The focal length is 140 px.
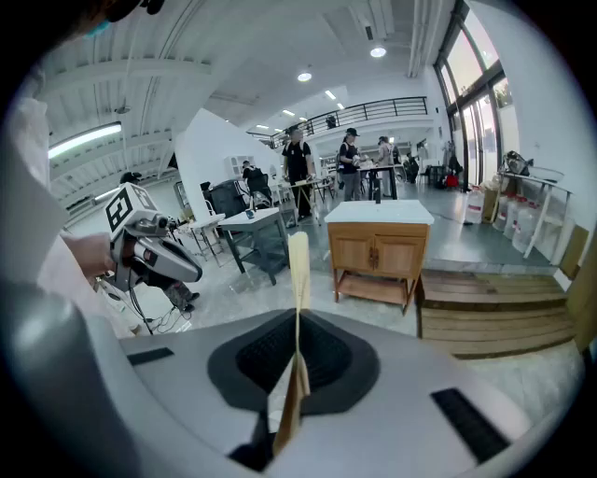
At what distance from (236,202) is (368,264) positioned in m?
2.585

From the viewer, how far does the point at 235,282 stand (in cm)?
169.4

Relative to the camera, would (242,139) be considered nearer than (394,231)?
No

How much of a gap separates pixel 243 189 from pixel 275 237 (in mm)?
1758

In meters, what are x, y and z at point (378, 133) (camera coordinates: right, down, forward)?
(3.112, -4.214, 4.476)

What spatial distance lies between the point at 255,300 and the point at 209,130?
396.8 centimetres

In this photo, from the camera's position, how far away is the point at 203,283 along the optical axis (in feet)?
5.813

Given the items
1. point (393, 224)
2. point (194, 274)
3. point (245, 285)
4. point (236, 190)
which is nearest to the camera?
point (194, 274)

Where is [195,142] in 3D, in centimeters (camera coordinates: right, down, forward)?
(-232.2, -208.7, 229.6)

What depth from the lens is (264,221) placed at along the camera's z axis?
52.63 inches

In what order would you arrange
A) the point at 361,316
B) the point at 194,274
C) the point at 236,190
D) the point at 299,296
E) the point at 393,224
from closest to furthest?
the point at 299,296, the point at 194,274, the point at 393,224, the point at 361,316, the point at 236,190

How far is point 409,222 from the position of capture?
610 mm

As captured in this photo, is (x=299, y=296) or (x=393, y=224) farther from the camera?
(x=393, y=224)

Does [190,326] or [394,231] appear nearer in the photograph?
[394,231]

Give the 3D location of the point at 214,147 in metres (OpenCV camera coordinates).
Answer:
(-2.204, -2.287, 2.858)

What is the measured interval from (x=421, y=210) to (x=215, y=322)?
75.88 inches

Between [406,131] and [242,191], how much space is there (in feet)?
21.116

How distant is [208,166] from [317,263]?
10.816 ft

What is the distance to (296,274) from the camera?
0.417ft

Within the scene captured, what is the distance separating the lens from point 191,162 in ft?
7.094

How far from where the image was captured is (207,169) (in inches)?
108.36

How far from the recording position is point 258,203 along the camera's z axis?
247.8 cm

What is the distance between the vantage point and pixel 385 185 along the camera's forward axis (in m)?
3.218
